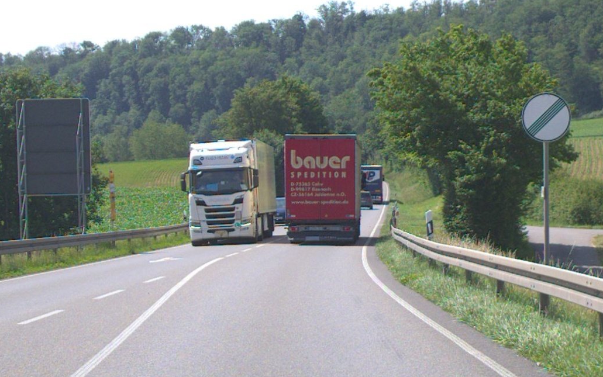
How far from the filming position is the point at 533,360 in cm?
1851

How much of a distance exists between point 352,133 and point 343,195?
86.2 inches

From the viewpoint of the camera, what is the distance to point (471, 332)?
22316mm

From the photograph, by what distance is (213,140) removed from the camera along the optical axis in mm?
79642

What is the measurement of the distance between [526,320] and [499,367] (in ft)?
12.9

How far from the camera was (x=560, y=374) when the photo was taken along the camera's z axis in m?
17.1

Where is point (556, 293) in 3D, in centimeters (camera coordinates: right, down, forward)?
(286, 118, 2246)

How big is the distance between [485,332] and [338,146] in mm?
48625

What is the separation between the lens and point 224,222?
76709 mm

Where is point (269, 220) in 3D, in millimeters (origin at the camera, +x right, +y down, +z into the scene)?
(-1230, 1196, 76793)

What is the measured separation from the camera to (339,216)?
70.5 meters

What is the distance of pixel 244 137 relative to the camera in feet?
261

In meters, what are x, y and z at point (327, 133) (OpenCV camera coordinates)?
(0.90, -1.91, 70.58)

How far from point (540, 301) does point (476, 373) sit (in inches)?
308

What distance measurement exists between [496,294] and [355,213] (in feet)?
145

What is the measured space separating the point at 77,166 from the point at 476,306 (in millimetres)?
43745

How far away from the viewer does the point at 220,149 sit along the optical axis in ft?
253

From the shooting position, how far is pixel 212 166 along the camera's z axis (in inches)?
3024
